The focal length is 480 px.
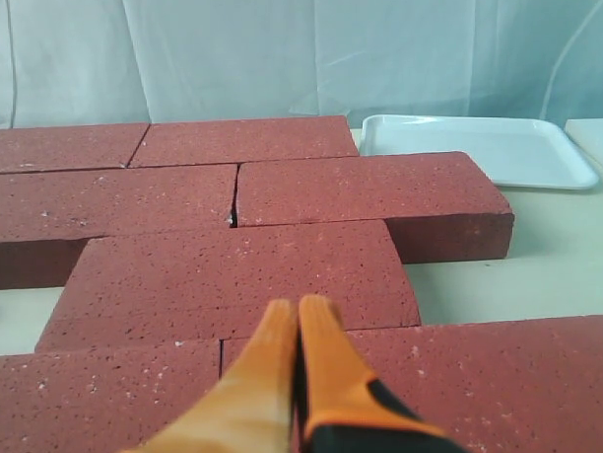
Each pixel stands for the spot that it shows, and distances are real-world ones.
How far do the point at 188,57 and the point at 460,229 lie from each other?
46.3cm

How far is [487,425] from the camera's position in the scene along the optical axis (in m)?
0.248

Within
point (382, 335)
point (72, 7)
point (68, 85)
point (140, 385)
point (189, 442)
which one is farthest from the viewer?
point (68, 85)

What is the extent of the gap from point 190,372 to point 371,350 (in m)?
0.104

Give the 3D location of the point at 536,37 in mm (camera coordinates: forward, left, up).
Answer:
(663, -323, 260)

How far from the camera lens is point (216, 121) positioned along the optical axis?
0.594 meters

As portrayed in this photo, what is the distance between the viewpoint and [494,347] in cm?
28.7

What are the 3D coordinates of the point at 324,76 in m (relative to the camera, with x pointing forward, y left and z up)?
(0.693, -0.033, 0.216)

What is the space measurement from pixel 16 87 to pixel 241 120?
0.361 meters

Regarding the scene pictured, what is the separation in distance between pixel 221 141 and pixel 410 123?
0.295 m

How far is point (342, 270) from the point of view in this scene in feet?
1.138

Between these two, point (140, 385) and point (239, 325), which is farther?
point (239, 325)

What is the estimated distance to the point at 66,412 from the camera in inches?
10.16

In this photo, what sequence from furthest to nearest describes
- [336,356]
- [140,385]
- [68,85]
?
[68,85], [140,385], [336,356]

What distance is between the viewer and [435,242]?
41.9 cm

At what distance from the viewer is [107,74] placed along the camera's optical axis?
2.268ft

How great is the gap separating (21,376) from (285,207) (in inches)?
8.86

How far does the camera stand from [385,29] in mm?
657

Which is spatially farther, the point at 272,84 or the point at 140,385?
the point at 272,84

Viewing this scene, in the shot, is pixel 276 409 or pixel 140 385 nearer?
pixel 276 409

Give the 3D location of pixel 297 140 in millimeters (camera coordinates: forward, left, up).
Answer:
(541, 5, 96)

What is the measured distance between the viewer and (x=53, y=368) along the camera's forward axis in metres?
0.281

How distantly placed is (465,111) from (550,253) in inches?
13.50
